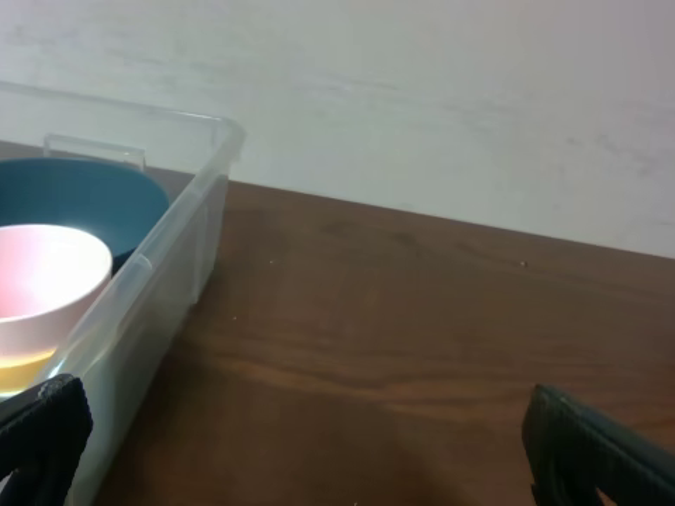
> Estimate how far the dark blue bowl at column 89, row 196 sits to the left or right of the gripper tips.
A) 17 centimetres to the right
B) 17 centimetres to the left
B)
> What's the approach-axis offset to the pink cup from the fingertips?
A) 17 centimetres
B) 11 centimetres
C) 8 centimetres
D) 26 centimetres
B)
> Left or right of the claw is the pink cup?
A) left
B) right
A)
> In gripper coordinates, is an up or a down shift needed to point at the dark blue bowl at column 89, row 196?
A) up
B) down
B)
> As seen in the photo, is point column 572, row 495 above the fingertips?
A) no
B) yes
A)
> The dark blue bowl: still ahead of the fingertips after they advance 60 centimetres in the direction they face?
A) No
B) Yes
A)
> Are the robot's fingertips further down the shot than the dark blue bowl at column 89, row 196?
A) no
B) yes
B)
